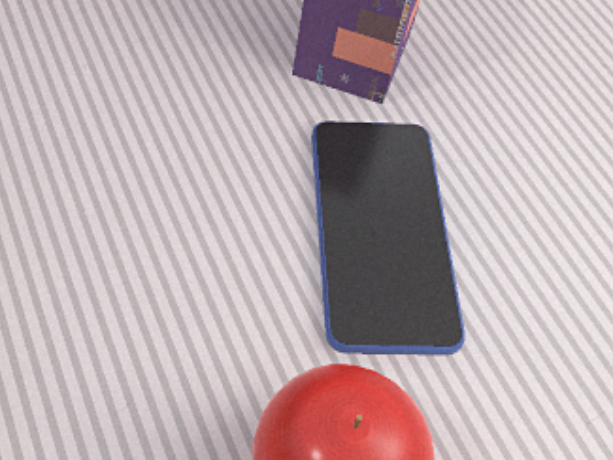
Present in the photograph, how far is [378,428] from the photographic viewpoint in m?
0.412

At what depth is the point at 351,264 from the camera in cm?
53.4

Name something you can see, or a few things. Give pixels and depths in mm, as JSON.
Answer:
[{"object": "phone", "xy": [383, 242], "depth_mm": 545}]

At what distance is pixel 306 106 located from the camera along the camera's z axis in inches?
23.82

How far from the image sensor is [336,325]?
51.3 centimetres

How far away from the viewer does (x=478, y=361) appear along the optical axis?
0.521 m
